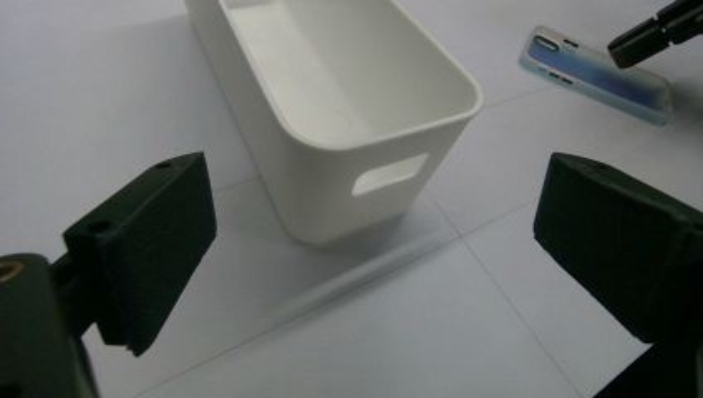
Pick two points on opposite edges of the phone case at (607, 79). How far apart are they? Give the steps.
Actual span ≈ 15.6 cm
Opposite edges: (526, 44), (670, 107)
Apparent span = √((670 - 526)² + (107 - 44)²) = 157 px
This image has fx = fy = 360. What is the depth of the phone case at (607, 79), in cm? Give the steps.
Depth = focal length · actual span / apparent span = 360 · 15.6 / 157 = 35.8 cm
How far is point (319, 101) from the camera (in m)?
0.280
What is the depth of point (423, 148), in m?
0.160
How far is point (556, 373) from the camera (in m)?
0.193
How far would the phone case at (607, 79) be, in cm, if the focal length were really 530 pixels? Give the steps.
Depth = focal length · actual span / apparent span = 530 · 15.6 / 157 = 52.7 cm
